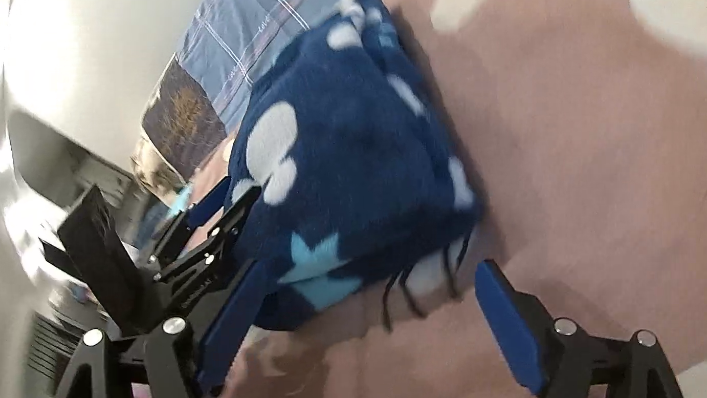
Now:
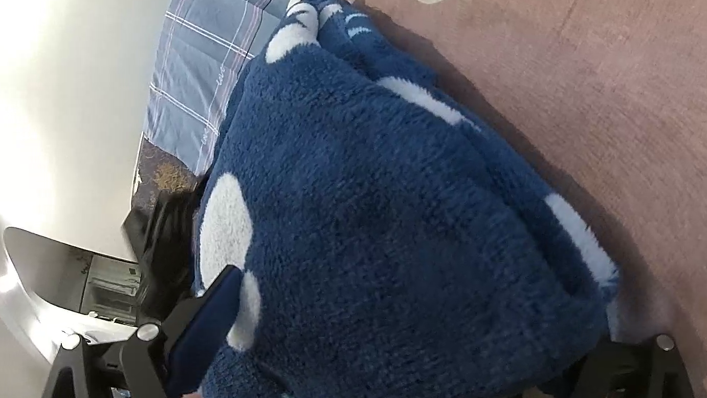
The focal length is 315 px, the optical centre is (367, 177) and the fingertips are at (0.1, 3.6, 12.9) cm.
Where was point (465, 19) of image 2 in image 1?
[453, 50]
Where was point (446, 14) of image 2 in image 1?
[444, 43]
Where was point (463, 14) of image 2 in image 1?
[453, 47]
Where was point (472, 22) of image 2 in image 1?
[455, 53]
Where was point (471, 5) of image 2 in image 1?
[459, 43]
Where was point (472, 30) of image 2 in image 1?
[453, 58]
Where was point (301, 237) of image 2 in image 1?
[329, 145]
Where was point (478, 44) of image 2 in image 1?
[453, 68]
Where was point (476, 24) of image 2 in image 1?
[456, 55]
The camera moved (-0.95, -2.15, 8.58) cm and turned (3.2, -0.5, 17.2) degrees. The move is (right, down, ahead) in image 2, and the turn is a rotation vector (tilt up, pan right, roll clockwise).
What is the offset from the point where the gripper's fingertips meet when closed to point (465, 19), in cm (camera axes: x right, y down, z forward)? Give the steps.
Match in image 1: (453, 50)
Lens distortion: too large to triangulate
Estimated depth ≈ 12.6 cm
Right of the camera ≈ 4.5 cm
Down from the camera ≈ -7.2 cm
Offset = (right, down, depth) - fingertips = (4.5, -7.2, 12.6) - (0.1, 3.6, 12.9) = (4.4, -10.8, -0.3) cm
Between the fingers? no
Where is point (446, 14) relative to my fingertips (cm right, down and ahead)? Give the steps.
Match in image 1: (444, 43)
Lens distortion: too large to triangulate
Estimated depth ≈ 14.0 cm
Right of the camera ≈ 4.0 cm
Down from the camera ≈ -8.2 cm
Offset = (right, down, depth) - fingertips = (4.0, -8.2, 14.0) - (0.1, 3.6, 12.9) = (3.9, -11.8, 1.1) cm
Between the fingers? no
